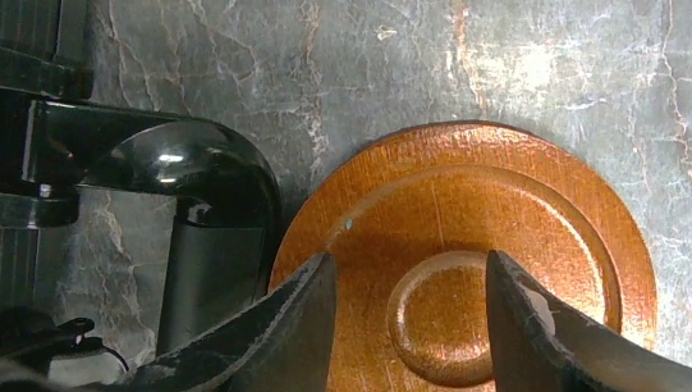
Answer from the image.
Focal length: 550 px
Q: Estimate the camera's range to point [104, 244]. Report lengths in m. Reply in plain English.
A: Roughly 0.169 m.
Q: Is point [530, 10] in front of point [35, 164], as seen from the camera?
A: no
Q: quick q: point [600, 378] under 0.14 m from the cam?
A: yes
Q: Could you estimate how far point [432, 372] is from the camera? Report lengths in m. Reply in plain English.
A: 0.156 m, roughly.
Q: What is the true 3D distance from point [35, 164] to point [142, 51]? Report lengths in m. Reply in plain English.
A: My estimate is 0.052 m.
